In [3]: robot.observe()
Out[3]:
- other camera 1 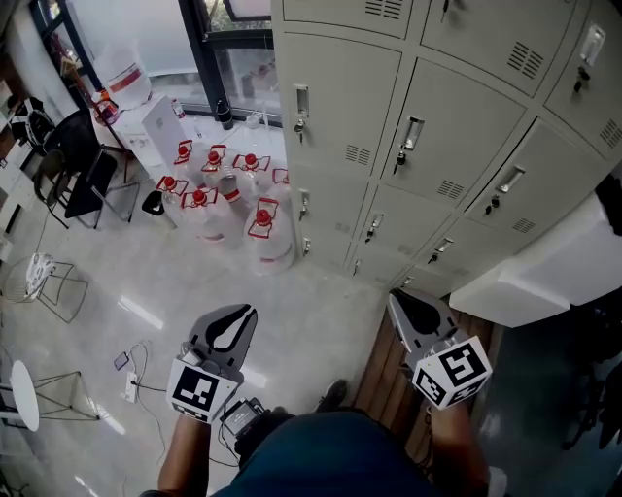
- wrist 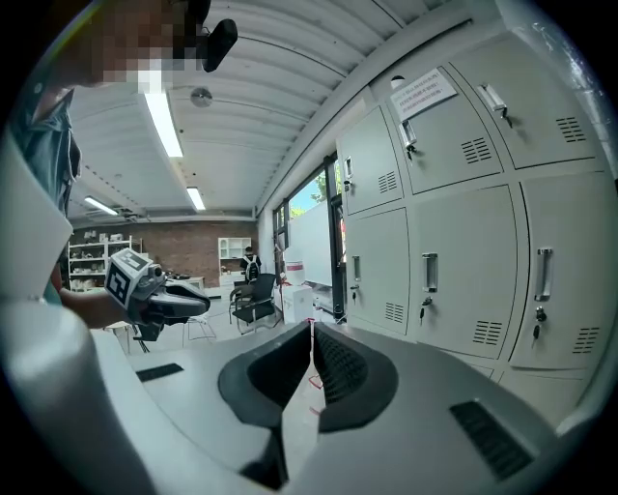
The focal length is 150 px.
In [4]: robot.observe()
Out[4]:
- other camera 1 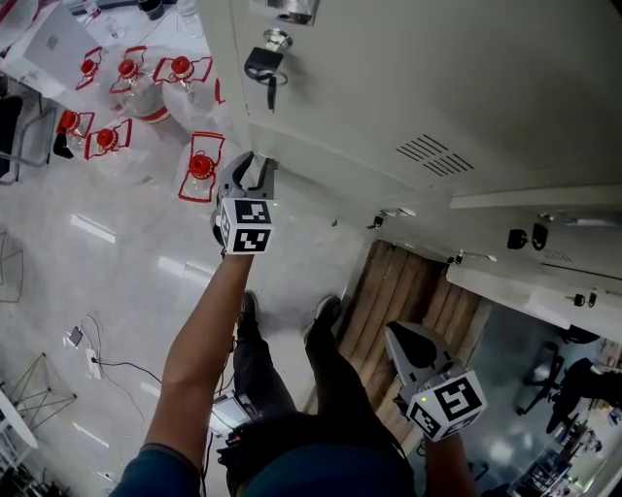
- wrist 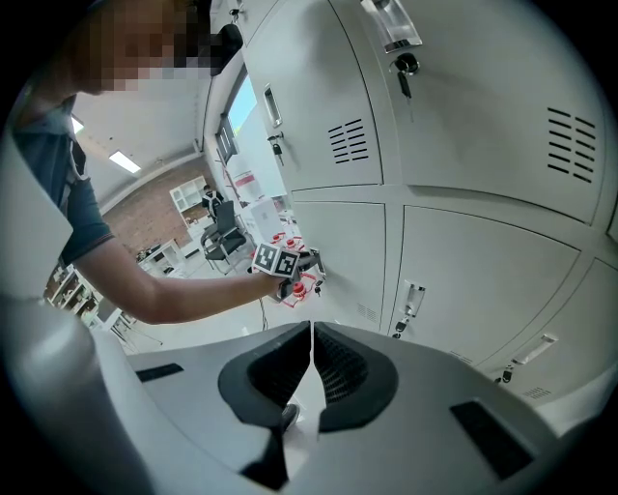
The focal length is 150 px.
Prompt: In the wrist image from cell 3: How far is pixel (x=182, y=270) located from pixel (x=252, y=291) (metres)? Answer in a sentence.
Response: They're about 3.16 metres apart.

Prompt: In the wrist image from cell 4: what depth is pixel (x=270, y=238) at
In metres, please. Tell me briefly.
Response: Around 1.56 metres.

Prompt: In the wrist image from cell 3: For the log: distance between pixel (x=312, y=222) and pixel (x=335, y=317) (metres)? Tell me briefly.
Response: About 1.53 metres apart.

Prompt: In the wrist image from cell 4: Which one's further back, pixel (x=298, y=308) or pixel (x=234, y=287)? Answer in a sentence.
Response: Pixel (x=298, y=308) is further.

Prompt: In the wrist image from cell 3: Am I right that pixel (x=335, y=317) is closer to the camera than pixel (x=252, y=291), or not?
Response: yes

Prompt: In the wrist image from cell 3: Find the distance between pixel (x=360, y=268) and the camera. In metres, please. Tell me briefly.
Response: Somewhere near 0.59 metres.

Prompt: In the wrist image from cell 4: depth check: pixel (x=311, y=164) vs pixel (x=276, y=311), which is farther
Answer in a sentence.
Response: That's pixel (x=276, y=311).

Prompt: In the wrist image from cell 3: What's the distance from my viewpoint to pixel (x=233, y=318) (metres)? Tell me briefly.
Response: Close to 2.63 metres.

